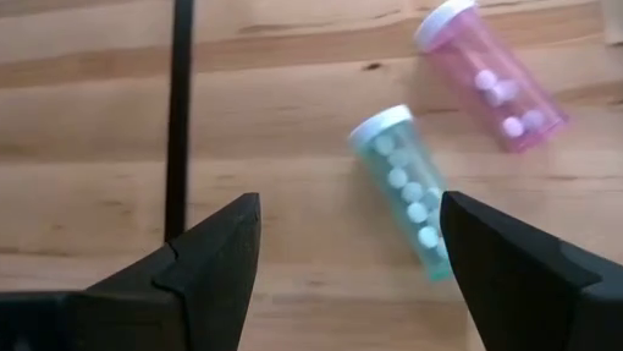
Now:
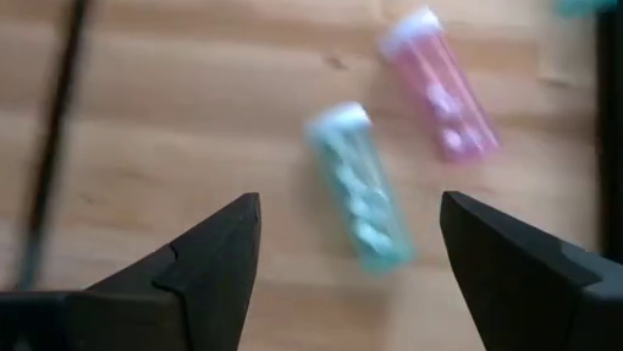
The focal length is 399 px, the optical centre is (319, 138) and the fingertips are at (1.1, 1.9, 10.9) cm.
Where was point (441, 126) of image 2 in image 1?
[496, 114]
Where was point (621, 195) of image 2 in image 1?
out of view
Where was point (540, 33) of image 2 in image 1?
out of view
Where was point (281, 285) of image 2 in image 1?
[345, 300]
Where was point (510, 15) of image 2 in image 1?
out of view
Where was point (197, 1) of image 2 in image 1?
[236, 32]
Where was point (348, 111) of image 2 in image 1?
[392, 114]
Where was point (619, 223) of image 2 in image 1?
out of view
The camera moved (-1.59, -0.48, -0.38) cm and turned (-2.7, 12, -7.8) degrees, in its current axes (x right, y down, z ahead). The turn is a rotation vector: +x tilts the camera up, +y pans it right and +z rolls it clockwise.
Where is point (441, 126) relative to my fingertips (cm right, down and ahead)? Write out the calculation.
In image 1: (496, 114)
Lens distortion: small
With the camera's turn undone = (496, 114) rotated by (2.7, -12, 7.8) degrees = (406, 115)
Disparity in x = 406 - 441 = -35 px
Pixels from centre = 406 - 319 = 87 px
Depth = (focal length * move right - pixels from centre * move ahead) / disparity = (399 * (-1.59) - 87 * (-0.38)) / (-35) = (-634.41 - (-33.06)) / (-35) = -601.35 / (-35) = 17.2 cm
Right of the camera = (x - centre x) * depth / focal length = (441 - 319) * 17.2 / 399 = 5.3 cm
Down from the camera = (y - centre y) * depth / focal length = (126 - 138) * 17.2 / 399 = -0.5 cm
Offset = (right, down, depth) - fingertips = (5.3, -0.5, 17.2) - (1.1, 1.9, 10.9) = (4.2, -2.4, 6.3) cm
If I closed now, would that point be between the fingertips? no
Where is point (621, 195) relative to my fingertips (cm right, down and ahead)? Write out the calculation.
In image 1: out of view, so can't triangulate
Depth: about 17.0 cm
Right of the camera = (x - centre x) * depth / focal length = (621 - 319) * 17.0 / 399 = 12.9 cm
Down from the camera = (y - centre y) * depth / focal length = (195 - 138) * 17.0 / 399 = 2.4 cm
Offset = (right, down, depth) - fingertips = (12.9, 2.4, 17.0) - (1.1, 1.9, 10.9) = (11.8, 0.5, 6.1) cm
If I closed now, would that point be between the fingertips? no
